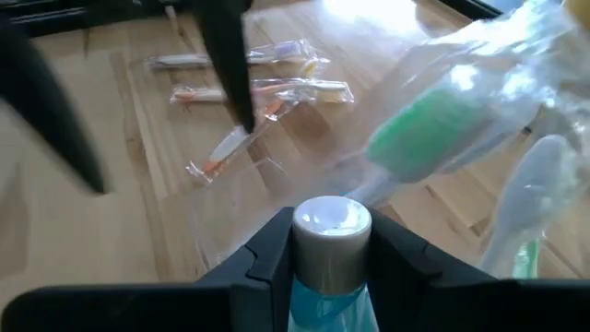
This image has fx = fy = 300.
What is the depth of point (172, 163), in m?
0.268
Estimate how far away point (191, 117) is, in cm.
30.6
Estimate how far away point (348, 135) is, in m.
0.296
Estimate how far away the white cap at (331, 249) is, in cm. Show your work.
Real size ≈ 2.8 cm
Endpoints: (331, 196), (331, 294)
Size in pixels = 294 - 196 = 98 px
Depth = focal length × real size / size in pixels = 300 × 2.8 / 98 = 8.6 cm
